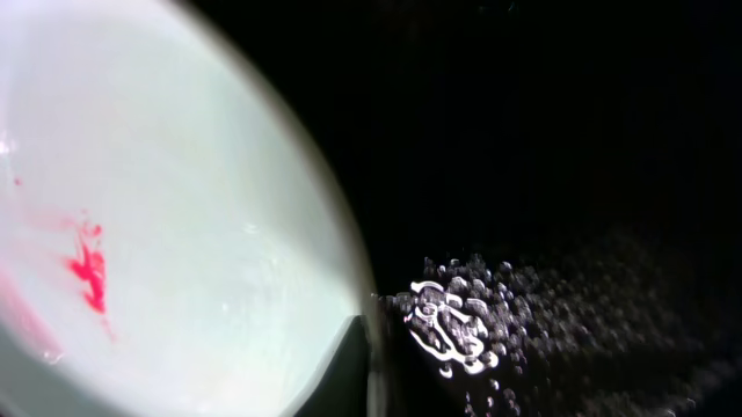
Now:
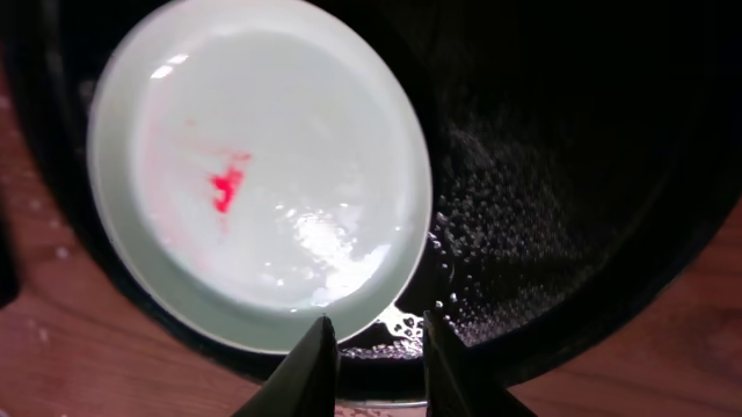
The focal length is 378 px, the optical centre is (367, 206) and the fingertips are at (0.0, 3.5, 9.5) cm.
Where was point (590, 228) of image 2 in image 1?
[714, 301]
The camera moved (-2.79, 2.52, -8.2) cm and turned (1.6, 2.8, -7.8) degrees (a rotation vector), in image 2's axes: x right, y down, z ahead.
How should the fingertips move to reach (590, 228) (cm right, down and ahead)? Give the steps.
Match in image 1: (714, 301)
Lens distortion: small
Without the rotation = (714, 301) rotated by (-1.6, -2.8, 7.8) degrees = (668, 352)
Disparity in y = 352 - 228 = 124 px
Pixels from centre = 352 - 206 = 146 px
Depth = (focal length · move down - pixels from centre · move ahead) / disparity = (378 · 2.52 - 146 · (-8.2)) / 124 = (952.56 - (-1197.2)) / 124 = 2149.76 / 124 = 17.3 cm
Right of the camera = (x - centre x) · depth / focal length = (590 - 367) · 17.3 / 378 = 10.2 cm
Down from the camera = (y - centre y) · depth / focal length = (228 - 206) · 17.3 / 378 = 1.0 cm
Offset = (right, down, depth) - fingertips = (10.2, 1.0, 17.3) - (0.0, 3.5, 9.5) = (10.2, -2.5, 7.8) cm
If I closed now, would that point be between the fingertips? no
